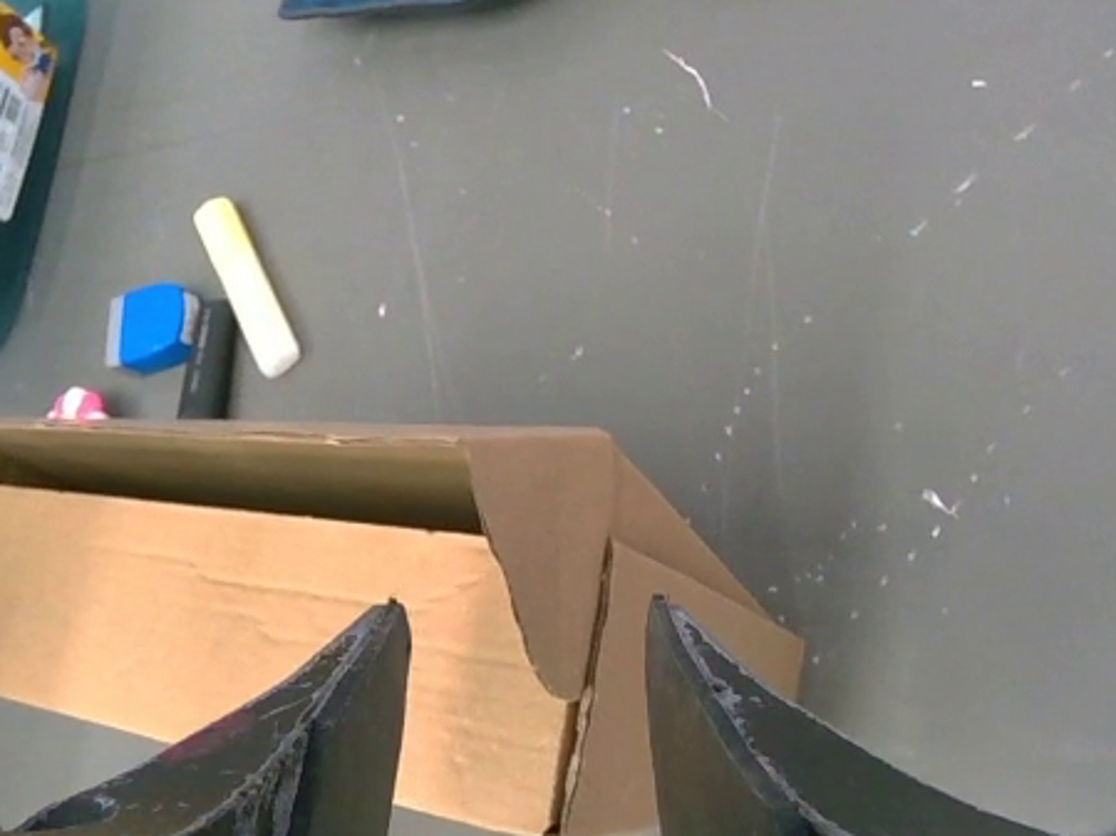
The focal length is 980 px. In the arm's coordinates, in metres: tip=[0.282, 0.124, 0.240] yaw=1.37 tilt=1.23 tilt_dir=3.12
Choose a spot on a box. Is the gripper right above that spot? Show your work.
Box: pixel (130, 576)
Spot straight below the gripper: (824, 724)
Offset right in the image ≈ -0.142 m
Offset up in the image ≈ 0.030 m
Image right, in the arm's axes = (cos(yaw), sin(yaw)) = (cos(1.37), sin(1.37)) = (0.199, 0.980)
Image up, in the arm's axes = (-sin(yaw), cos(yaw)) = (-0.980, 0.199)
Move = offset right × image right + offset up × image up = -0.142 × (0.199, 0.980) + 0.030 × (-0.980, 0.199) = (-0.058, -0.133) m
Target = tip + move = (0.282, 0.124) + (-0.058, -0.133) = (0.224, -0.009) m
Distance to move = √((-0.058)² + (-0.133)²) = 0.145 m
Lined up (within 0.02 m)? 0.145 ≥ 0.02, so no
